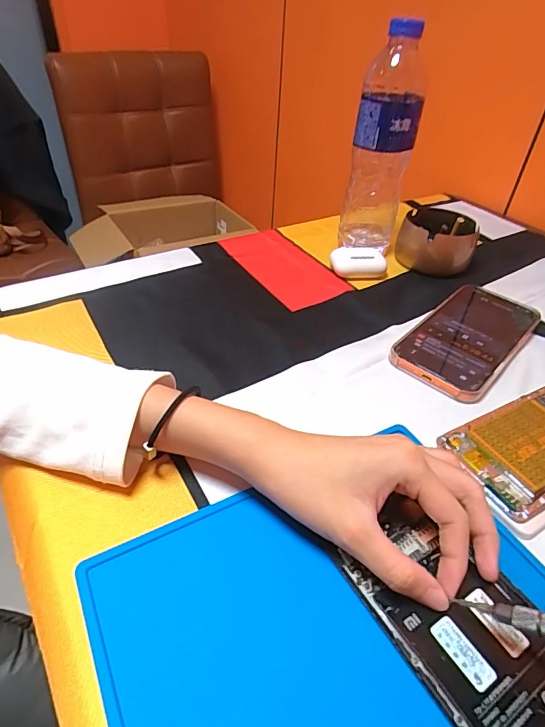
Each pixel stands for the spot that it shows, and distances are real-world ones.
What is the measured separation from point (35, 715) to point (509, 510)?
1.436 ft

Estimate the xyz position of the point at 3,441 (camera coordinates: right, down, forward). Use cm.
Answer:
(-16.5, 4.8, 27.3)

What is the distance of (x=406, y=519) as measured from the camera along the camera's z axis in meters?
0.26

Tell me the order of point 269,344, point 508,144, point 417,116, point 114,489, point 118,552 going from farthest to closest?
point 508,144
point 417,116
point 269,344
point 114,489
point 118,552

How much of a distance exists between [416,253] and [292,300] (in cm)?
16.9

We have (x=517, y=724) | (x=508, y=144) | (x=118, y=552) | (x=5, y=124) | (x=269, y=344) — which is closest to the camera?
(x=517, y=724)

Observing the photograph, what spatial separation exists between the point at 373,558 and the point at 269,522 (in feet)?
0.22

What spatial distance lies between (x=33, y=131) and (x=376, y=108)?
104.1 centimetres

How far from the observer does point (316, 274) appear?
19.80 inches

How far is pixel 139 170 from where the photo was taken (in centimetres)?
119.1

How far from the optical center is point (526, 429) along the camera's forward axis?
0.31 meters

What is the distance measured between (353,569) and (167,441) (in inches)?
4.95

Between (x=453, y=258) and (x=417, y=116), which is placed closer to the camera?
(x=417, y=116)

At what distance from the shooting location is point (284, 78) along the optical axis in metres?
1.30

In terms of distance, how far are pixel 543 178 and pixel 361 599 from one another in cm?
71.6

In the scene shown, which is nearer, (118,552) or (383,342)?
(118,552)

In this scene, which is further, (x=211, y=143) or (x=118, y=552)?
(x=211, y=143)

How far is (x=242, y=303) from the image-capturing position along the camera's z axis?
43.6cm

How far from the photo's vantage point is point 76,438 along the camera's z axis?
263 mm

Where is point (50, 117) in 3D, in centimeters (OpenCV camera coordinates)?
(-55.8, -61.7, 111.5)

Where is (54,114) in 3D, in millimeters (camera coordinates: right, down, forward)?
(-543, -620, 1107)

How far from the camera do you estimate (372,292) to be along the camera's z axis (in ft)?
1.58

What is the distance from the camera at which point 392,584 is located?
8.54 inches
